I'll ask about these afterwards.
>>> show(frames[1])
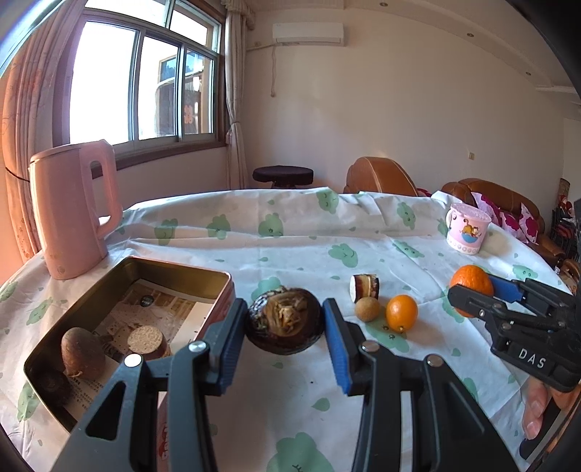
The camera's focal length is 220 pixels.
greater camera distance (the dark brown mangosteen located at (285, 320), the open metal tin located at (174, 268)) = the open metal tin
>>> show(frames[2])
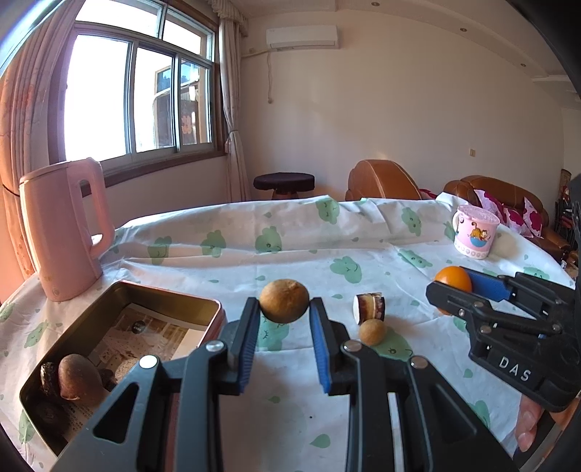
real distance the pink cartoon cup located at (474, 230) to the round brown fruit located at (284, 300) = 0.404 meters
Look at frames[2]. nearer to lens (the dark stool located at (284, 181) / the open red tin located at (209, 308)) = the open red tin
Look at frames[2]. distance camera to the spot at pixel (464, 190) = 1.720 meters
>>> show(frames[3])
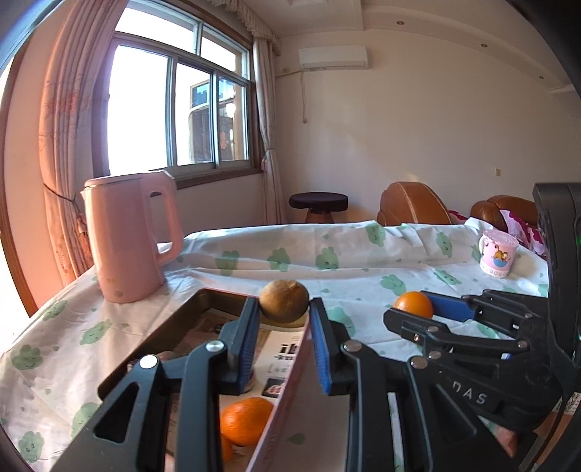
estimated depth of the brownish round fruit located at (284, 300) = 0.110 meters
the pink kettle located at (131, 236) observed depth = 0.301 meters
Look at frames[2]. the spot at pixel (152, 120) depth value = 1.214 meters
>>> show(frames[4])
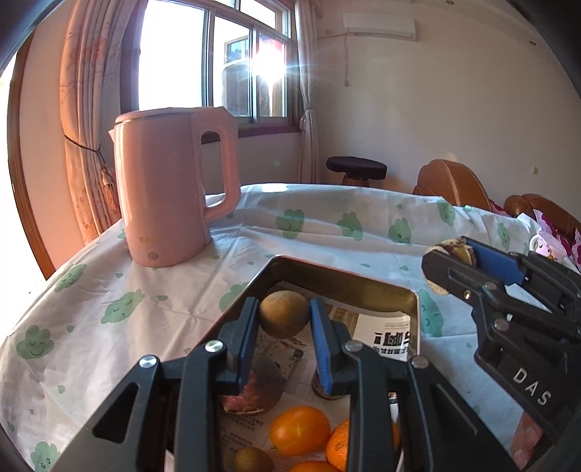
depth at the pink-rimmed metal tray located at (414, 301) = 0.173 meters
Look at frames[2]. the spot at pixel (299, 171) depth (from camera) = 2.372 meters
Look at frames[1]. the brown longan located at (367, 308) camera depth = 0.205 meters
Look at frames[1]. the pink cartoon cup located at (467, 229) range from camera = 0.325 meters
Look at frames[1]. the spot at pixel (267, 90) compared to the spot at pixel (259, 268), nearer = the spot at pixel (259, 268)
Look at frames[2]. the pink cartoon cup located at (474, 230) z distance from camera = 0.297 meters
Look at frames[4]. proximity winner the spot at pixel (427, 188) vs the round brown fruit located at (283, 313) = the round brown fruit located at (283, 313)
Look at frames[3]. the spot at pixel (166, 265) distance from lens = 0.413 meters
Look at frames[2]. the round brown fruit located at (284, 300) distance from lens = 0.110 meters
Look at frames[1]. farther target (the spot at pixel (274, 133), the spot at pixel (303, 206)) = the spot at pixel (274, 133)
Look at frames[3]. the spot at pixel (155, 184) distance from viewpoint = 0.312 meters
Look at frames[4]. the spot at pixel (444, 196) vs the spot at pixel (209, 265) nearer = the spot at pixel (209, 265)
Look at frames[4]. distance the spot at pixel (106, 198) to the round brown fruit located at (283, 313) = 0.849 meters
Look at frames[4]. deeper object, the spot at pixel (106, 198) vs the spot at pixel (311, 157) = the spot at pixel (311, 157)
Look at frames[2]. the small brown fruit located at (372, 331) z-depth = 0.180 meters
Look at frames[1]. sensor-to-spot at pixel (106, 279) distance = 0.186 meters
